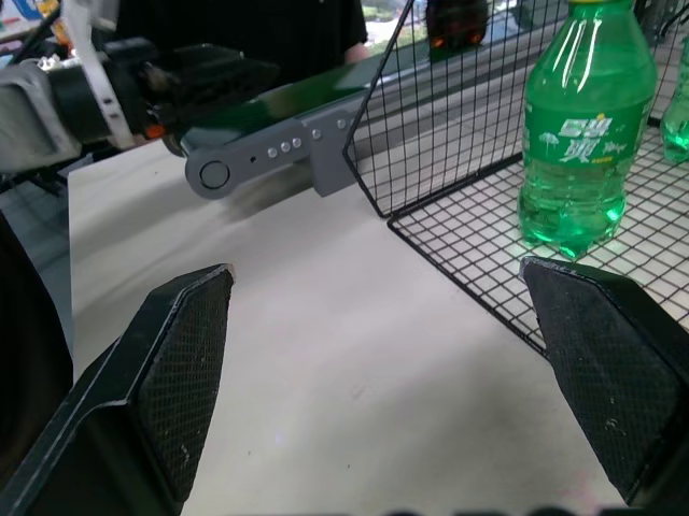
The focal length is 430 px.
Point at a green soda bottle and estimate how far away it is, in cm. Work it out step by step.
Location: (581, 130)
Opposite edges: (523, 108), (641, 140)
Size in pixels = √((641 - 523)² + (140 - 108)²) = 122 px
Real size ≈ 6.0 cm
Distance = focal length × real size / size in pixels = 430 × 6.0 / 122 = 21.1 cm
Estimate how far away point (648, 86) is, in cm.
20.3
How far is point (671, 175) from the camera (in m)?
0.30
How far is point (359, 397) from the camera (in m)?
0.22
